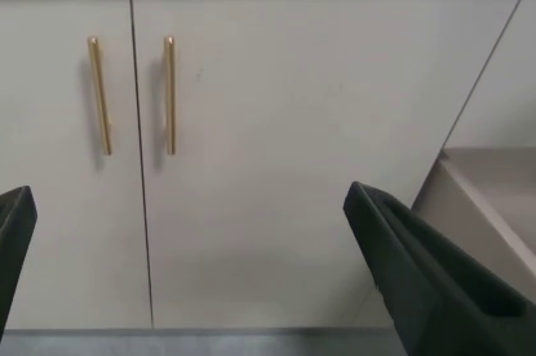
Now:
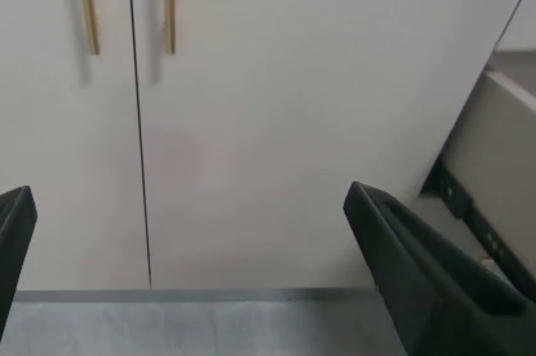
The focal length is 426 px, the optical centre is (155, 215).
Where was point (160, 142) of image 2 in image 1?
[162, 214]
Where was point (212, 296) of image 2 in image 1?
[208, 330]
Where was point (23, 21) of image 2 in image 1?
[47, 125]
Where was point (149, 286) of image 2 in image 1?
[150, 325]
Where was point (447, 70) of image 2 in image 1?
[407, 160]
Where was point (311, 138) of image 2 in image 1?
[293, 211]
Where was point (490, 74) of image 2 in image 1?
[443, 162]
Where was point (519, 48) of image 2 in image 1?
[467, 145]
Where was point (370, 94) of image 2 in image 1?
[342, 178]
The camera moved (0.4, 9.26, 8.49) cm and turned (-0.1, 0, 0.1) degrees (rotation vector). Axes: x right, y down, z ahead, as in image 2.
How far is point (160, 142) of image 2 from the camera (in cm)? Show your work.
Same point in image 1: (162, 214)
Lens distortion: small
With the camera's turn undone = (162, 214) rotated by (0.1, 0, -0.1) degrees = (162, 213)
Parallax in y = 213 − 142 = 71 px
Pixels from centre = 213 − 215 = -2 px
Depth = (focal length × move down − pixels from centre × move ahead) ÷ parallax = (426 × 9.26 − (-2) × 8.49) ÷ 71 = (3944.76 − (-16.98)) ÷ 71 = 3961.74 ÷ 71 = 55.8 cm
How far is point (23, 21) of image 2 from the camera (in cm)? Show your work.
Same point in image 1: (47, 125)
Lens distortion: small
With the camera's turn undone = (47, 125) rotated by (0.1, 0, -0.1) degrees = (47, 124)
Parallax in y = 124 − 21 = 103 px
Pixels from centre = 124 − 215 = -91 px
Depth = (focal length × move down − pixels from centre × move ahead) ÷ parallax = (426 × 9.26 − (-91) × 8.49) ÷ 103 = (3944.76 − (-772.59)) ÷ 103 = 4717.35 ÷ 103 = 45.8 cm
